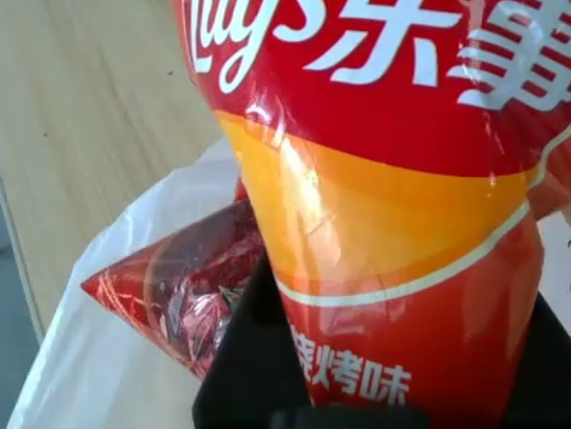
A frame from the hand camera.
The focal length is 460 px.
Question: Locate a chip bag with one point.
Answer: (389, 193)

